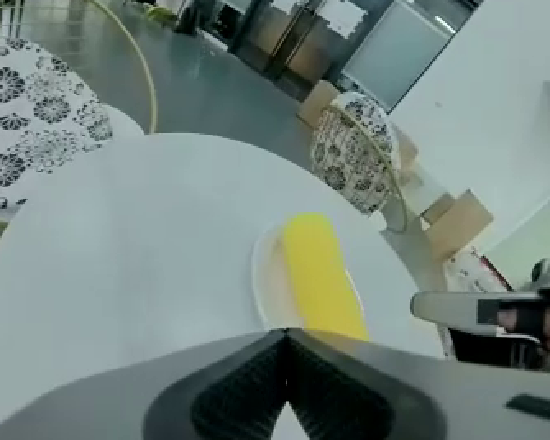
What is the depth value of pixel [375, 28]? A rough figure will do. Tell me briefly.
The camera is 2.60 meters from pixel [375, 28].
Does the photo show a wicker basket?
no
Measure the straight-line distance from pixel [138, 38] to the corn at [317, 270]. A rough figure will do. Tell me briefly.
I'd say 3.41 meters.
does pixel [55, 173] sit closer to the lens than pixel [105, 360] does
no
